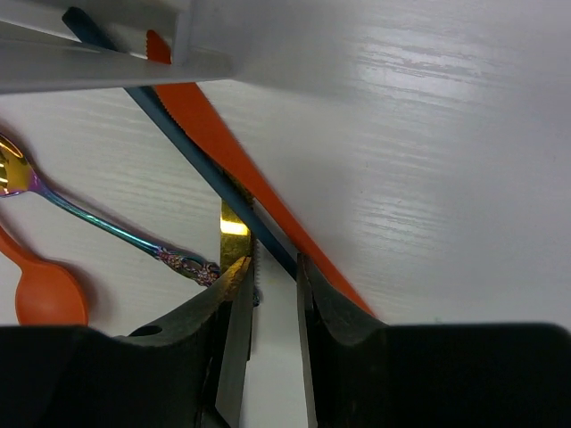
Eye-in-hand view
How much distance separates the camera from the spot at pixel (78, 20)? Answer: 0.124 metres.
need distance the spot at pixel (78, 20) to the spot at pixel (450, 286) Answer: 0.184 metres.
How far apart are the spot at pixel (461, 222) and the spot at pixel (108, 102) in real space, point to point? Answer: 0.152 metres.
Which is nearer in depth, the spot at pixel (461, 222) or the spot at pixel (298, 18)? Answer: The spot at pixel (298, 18).
